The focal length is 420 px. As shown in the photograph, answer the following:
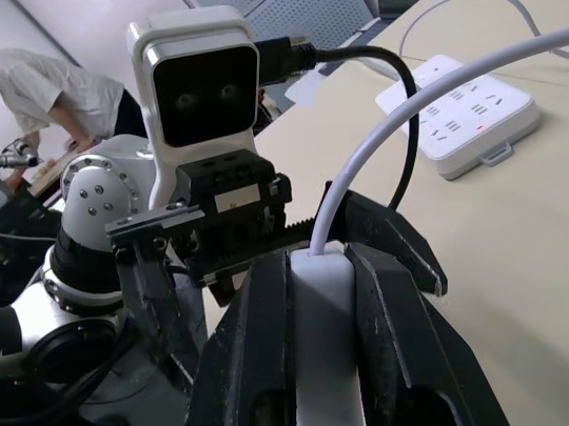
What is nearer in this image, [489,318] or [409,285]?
[409,285]

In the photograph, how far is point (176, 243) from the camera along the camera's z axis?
0.170 meters

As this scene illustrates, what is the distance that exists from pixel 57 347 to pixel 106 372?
0.125 ft

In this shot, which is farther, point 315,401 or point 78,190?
point 78,190

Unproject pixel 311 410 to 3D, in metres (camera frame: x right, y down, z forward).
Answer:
(0.006, 0.041, 0.084)

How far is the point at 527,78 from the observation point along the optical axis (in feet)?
1.255

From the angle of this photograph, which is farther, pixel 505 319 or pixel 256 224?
pixel 505 319

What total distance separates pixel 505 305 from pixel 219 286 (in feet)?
0.590

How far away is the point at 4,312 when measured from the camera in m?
0.270

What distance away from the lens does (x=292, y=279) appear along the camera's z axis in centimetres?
8.3

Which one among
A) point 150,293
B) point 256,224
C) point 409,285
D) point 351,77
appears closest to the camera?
point 409,285

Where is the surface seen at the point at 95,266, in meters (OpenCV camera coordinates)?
(-0.120, 0.034, 0.260)

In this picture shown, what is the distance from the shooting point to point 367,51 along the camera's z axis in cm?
18.6

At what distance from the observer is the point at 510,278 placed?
259 mm

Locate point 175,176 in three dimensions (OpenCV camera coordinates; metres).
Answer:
(-0.047, -0.016, 0.177)

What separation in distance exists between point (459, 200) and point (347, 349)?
0.920ft

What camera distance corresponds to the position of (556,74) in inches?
14.31

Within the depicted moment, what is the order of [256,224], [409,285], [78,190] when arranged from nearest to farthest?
[409,285], [256,224], [78,190]

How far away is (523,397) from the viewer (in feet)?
0.691

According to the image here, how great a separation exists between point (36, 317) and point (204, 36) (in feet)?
0.742

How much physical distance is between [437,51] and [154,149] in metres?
0.473

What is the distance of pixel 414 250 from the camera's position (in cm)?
12.1

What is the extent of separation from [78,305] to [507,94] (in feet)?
1.200
